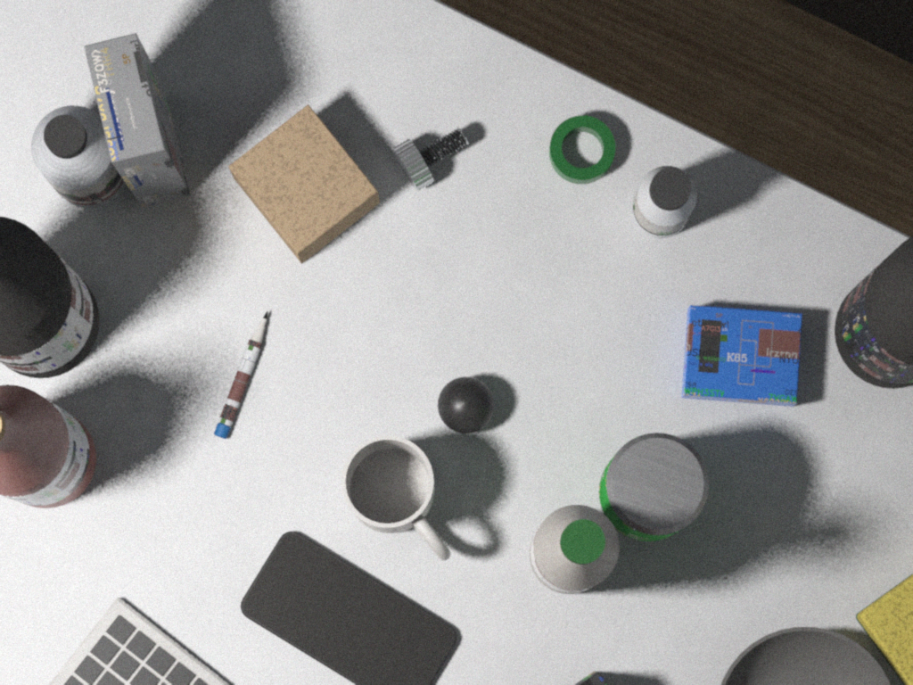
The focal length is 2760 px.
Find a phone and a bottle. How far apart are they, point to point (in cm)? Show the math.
Phone: at (345, 617), depth ~ 207.2 cm
Bottle: at (76, 157), depth ~ 199.7 cm
Difference across the image ~ 39.1 cm
Depth difference = 207.2 - 199.7 = 7.5 cm
Distance = sqrt(difference across the image**2 + depth difference**2) = sqrt(39.1**2 + 7.5**2) = 39.8 cm
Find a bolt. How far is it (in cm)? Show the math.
Location: (426, 156)
Opposite edges: (403, 170), (463, 135)
Size in the image = sqrt((463 - 403)**2 + (170 - 135)**2) = 69 px
True size ~ 5.5 cm
Depth = focal length * true size / size in the image = 2760 * 5.5 / 69 = 220.0 cm
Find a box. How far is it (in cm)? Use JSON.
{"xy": [136, 119], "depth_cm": 192.9}
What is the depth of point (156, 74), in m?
2.061
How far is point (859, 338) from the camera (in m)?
1.999
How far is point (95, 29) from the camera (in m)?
2.132
